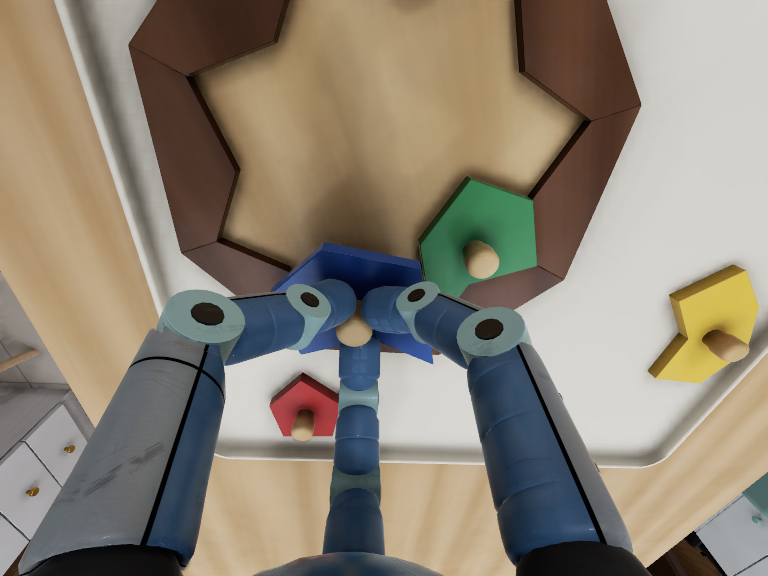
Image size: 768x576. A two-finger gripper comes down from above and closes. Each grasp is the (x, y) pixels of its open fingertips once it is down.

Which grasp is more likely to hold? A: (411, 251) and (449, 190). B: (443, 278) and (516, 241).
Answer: B

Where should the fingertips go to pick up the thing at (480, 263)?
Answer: [[443, 274], [510, 230]]

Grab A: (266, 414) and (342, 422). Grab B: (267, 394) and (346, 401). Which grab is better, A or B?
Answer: A

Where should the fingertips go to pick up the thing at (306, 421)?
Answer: [[278, 414], [331, 421]]

